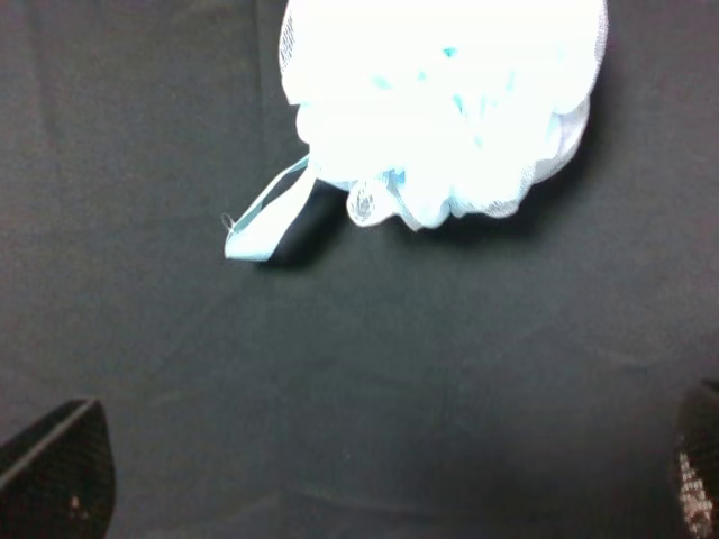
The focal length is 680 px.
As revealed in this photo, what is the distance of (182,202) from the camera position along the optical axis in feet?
1.185

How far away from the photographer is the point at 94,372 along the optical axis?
35.7 centimetres

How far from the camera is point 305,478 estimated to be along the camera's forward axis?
35.5 centimetres

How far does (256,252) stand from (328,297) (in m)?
0.049

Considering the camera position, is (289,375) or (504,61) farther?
(289,375)

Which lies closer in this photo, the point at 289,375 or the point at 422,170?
the point at 422,170

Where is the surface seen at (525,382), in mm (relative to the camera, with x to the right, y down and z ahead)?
(87, 61, 357)

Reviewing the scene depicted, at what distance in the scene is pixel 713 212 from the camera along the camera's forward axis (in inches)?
14.30

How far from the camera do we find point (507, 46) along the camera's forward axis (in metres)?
0.263

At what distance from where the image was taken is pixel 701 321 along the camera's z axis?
0.360 m

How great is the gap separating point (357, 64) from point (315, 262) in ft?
0.398

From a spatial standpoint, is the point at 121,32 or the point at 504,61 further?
the point at 121,32

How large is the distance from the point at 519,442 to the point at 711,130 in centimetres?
19.4

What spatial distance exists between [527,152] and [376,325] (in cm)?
12.5

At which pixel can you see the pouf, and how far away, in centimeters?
(444,101), 27.0 centimeters

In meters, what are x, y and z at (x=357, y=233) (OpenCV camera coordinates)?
(0.000, -0.017, 0.361)

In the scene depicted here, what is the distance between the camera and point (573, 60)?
268mm

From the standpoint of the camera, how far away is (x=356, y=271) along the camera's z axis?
14.16 inches
